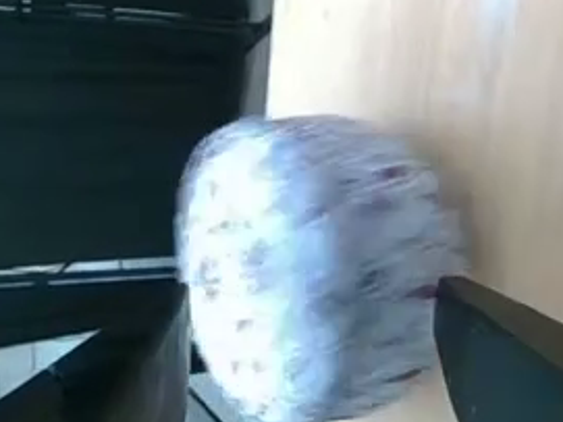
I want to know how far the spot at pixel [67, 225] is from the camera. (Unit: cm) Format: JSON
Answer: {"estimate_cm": 200.9}
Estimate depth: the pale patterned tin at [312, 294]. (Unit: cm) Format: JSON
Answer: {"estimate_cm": 11.4}
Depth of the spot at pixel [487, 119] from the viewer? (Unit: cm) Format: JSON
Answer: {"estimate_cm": 12.8}
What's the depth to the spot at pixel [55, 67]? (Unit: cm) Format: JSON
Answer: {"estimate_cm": 178.4}
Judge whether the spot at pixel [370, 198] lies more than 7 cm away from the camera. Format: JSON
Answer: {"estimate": true}
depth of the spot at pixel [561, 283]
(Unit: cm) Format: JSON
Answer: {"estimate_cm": 11.6}
